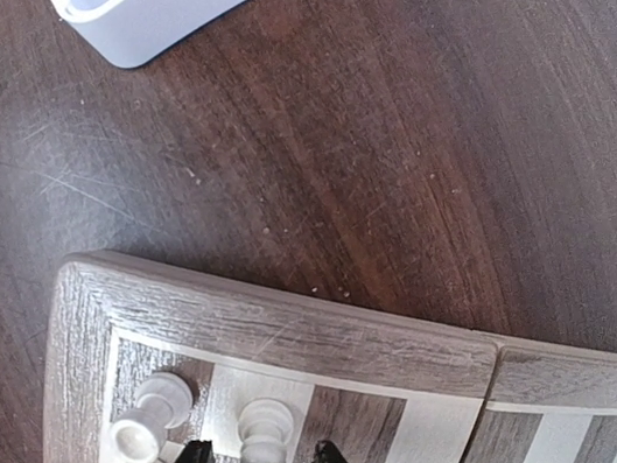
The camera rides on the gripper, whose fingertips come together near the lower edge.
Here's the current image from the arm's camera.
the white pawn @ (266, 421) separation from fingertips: 13mm
